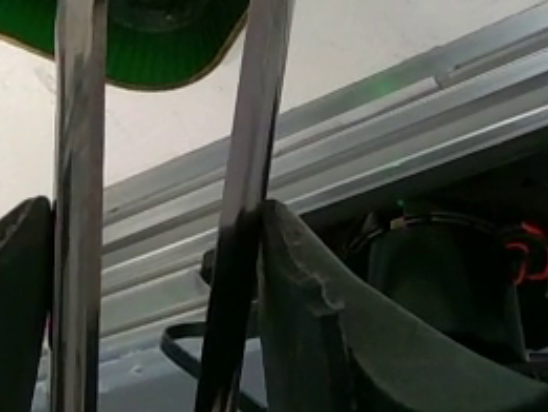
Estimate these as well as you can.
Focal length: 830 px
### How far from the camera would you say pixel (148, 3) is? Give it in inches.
10.7 in

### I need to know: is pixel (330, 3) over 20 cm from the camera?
yes

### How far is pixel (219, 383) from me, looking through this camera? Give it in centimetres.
13.8 cm

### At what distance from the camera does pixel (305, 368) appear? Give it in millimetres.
86 mm

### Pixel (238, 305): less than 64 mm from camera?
no

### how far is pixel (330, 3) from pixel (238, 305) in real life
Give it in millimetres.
158 mm

